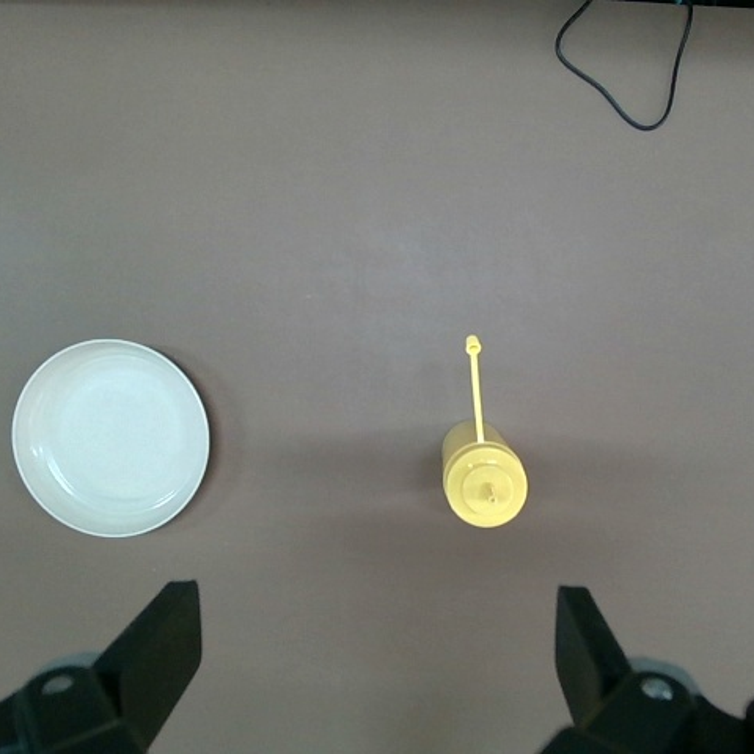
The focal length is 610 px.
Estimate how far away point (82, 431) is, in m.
0.617
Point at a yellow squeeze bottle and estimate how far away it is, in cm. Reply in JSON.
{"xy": [484, 472], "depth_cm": 44.8}
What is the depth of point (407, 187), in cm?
60.6
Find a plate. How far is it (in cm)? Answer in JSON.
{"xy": [110, 431], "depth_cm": 61.8}
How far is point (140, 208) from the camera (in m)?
0.611
